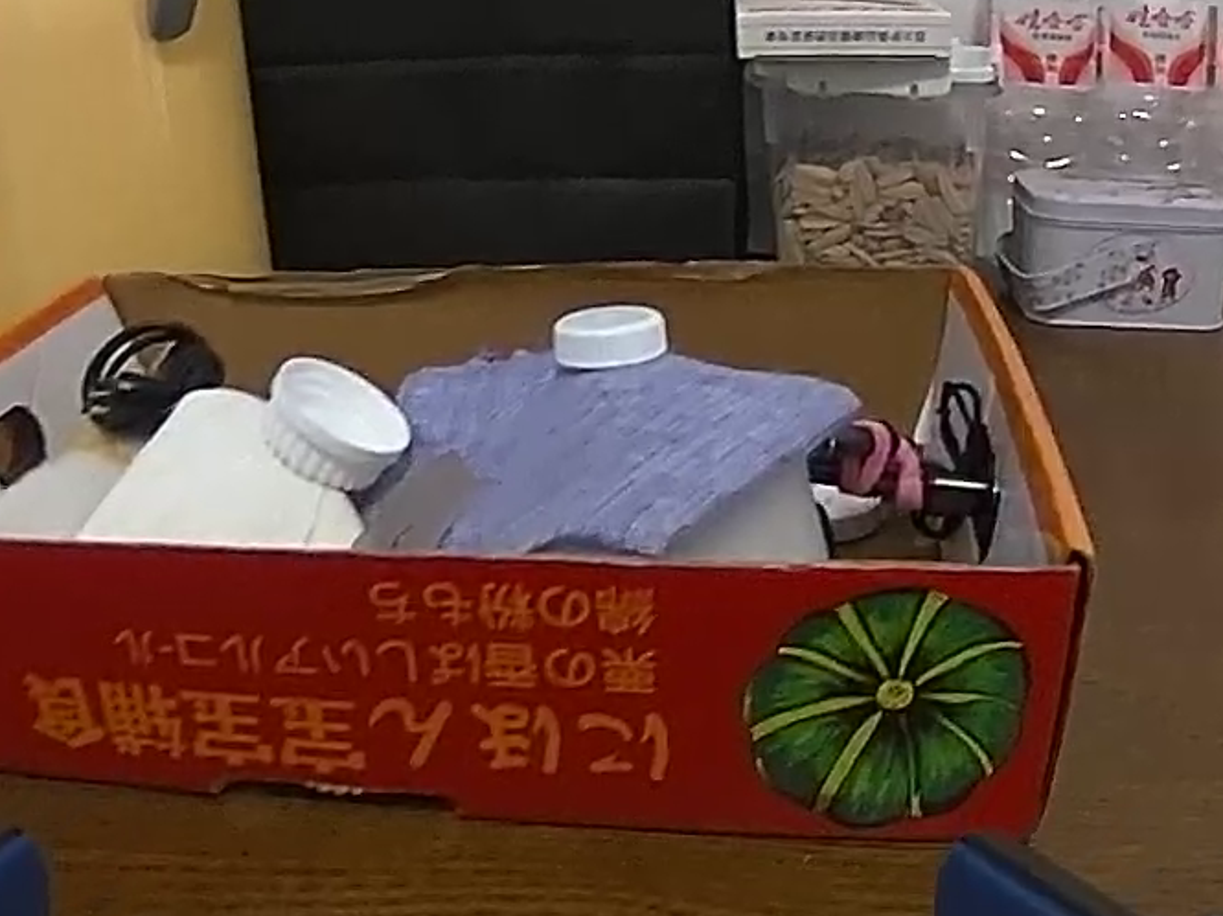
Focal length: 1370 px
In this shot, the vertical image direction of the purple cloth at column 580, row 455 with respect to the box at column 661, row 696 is up.
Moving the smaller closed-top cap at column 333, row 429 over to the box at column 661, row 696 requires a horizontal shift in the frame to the right.
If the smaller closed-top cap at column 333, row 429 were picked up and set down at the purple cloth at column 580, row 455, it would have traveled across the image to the right.
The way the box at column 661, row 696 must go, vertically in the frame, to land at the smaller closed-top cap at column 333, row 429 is up.
